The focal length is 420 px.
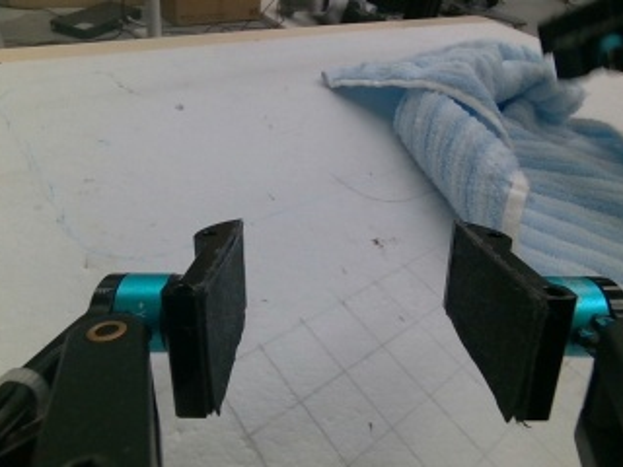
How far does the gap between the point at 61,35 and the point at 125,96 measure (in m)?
1.96

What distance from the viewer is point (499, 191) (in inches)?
7.88

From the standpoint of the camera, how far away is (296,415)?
0.14m

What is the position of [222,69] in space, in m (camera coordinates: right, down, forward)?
(-0.068, -0.126, 0.321)

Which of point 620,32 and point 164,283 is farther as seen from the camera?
point 620,32

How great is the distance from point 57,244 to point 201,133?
0.11 meters

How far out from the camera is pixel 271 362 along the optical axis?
147mm

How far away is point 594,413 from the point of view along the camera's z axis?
0.07m

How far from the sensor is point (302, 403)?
0.14m

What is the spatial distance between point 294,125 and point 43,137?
0.14m

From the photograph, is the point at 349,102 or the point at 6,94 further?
the point at 349,102

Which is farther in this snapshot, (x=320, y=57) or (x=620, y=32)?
(x=320, y=57)

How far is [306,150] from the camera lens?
254 millimetres

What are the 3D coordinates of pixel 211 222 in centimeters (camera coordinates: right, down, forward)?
(-4.6, -0.5, 19.4)

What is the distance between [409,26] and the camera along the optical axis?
1.650ft

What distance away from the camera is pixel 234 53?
34.9cm

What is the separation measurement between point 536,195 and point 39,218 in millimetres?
265
